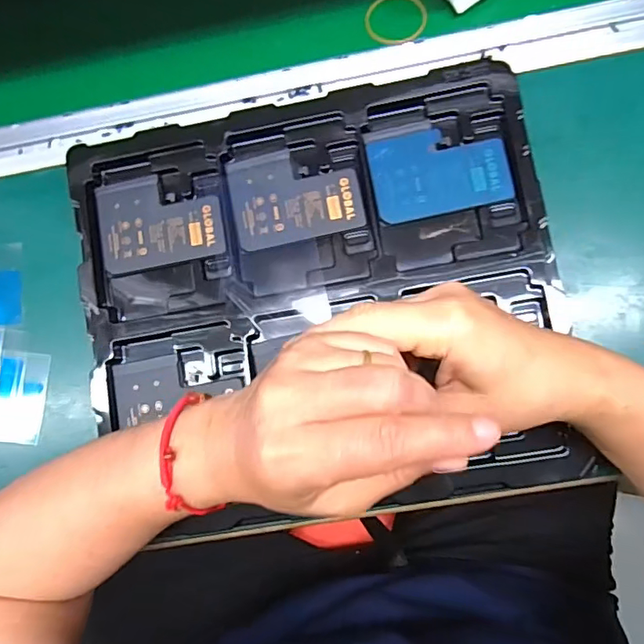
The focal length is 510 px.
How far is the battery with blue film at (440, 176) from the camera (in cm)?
34.5
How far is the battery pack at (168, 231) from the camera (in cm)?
36.1
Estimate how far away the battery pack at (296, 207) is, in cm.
35.4
